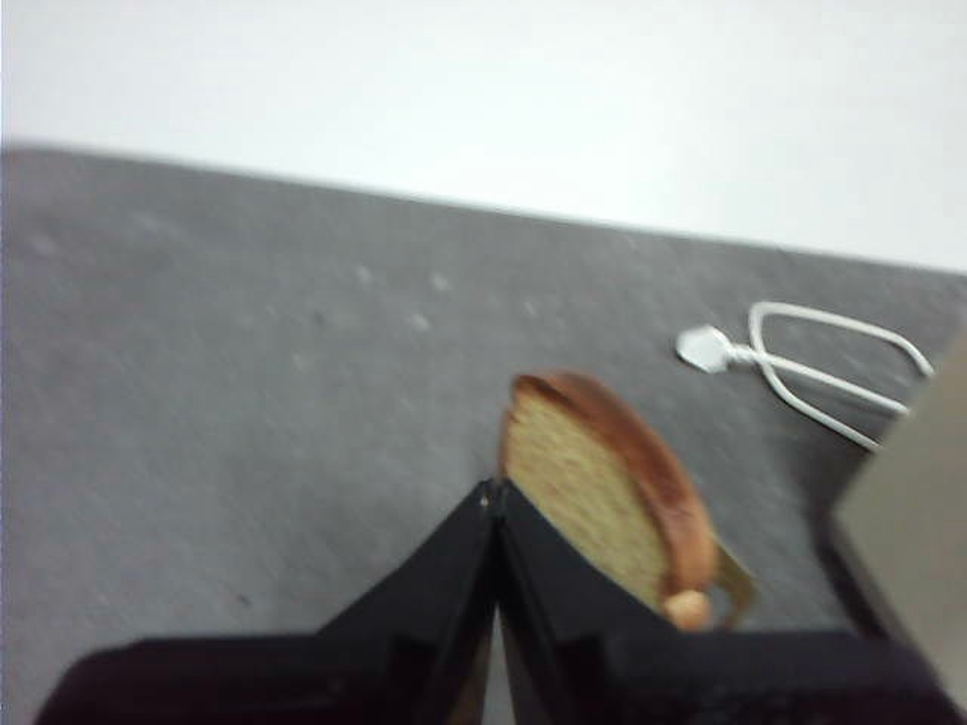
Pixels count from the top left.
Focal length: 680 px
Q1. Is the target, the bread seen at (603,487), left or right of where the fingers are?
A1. Right.

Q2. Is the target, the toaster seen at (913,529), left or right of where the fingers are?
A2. Right.

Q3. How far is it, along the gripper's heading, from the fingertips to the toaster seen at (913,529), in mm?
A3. Approx. 172 millimeters.

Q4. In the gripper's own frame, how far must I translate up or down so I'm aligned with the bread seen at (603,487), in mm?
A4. Down 50 millimeters.

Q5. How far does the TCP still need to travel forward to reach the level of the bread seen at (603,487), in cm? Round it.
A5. Approx. 9 centimeters.

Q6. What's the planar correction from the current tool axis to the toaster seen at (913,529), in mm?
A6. Right 204 millimeters; down 122 millimeters.

